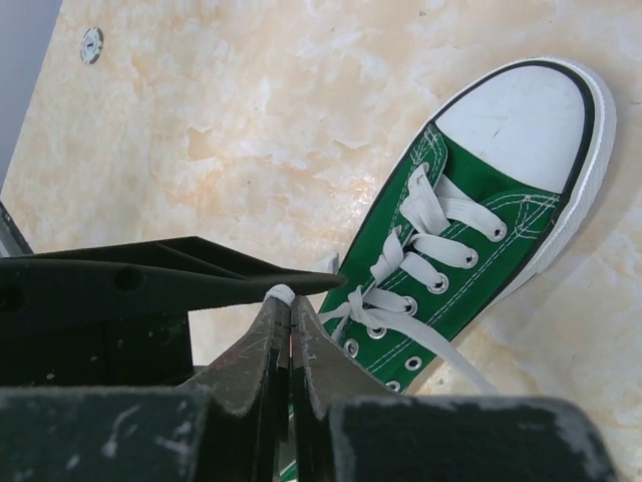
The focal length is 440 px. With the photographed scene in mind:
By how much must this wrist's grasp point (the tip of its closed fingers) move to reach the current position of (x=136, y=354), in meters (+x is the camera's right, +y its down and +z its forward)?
(-0.055, 0.019, 0.003)

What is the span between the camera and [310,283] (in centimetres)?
17.2

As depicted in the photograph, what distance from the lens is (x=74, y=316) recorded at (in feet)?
0.41

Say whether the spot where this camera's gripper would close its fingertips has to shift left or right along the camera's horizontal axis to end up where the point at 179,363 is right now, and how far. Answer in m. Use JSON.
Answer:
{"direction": "left", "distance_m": 0.044}

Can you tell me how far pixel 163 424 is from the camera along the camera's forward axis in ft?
0.10

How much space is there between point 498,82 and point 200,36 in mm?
273

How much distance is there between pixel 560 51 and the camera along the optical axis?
228 mm

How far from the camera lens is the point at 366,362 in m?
0.21

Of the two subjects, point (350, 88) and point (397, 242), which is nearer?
point (397, 242)

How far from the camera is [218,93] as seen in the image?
35.8 cm

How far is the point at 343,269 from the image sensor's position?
253mm

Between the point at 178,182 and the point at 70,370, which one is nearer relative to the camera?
the point at 70,370

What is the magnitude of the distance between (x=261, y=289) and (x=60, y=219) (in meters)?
0.43

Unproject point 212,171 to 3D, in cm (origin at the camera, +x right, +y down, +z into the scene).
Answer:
(-9.1, -5.8, 35.7)

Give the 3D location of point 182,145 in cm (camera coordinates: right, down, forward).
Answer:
(-12.3, -8.5, 37.9)

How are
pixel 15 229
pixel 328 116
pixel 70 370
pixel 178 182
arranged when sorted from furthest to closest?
1. pixel 15 229
2. pixel 178 182
3. pixel 328 116
4. pixel 70 370

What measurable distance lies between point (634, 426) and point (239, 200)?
0.904 ft

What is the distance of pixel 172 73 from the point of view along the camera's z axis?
1.284 ft

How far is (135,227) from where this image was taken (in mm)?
408

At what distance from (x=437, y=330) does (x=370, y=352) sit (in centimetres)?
3.3

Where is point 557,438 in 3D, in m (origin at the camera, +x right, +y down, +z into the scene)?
(0.017, 0.014, 0.032)

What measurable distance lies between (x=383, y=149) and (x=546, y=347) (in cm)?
14.5

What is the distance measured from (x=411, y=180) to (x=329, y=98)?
0.12 m

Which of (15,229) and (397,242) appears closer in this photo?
(397,242)

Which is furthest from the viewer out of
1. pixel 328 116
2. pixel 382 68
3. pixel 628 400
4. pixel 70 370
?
pixel 328 116

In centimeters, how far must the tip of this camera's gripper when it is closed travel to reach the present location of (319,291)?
2.9

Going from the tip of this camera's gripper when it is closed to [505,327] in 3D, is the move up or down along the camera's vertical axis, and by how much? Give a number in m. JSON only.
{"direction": "down", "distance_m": 0.025}
